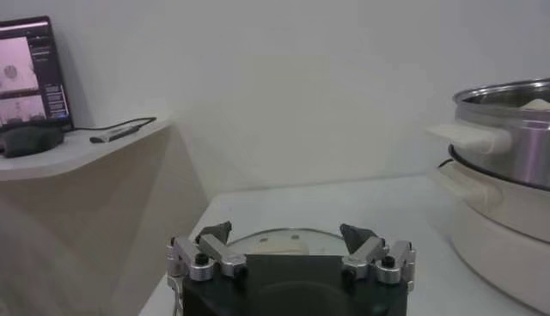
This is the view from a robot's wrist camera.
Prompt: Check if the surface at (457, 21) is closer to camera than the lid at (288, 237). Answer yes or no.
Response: No

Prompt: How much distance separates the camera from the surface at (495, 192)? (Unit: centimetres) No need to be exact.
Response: The surface at (495, 192) sits about 29 cm away.

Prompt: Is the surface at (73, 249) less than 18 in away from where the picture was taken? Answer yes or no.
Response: No

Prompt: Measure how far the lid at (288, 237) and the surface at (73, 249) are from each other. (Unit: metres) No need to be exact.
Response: It's about 0.73 m.

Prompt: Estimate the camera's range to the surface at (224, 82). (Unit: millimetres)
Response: The surface at (224, 82) sits about 645 mm away.

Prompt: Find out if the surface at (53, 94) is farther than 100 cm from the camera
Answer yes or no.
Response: No

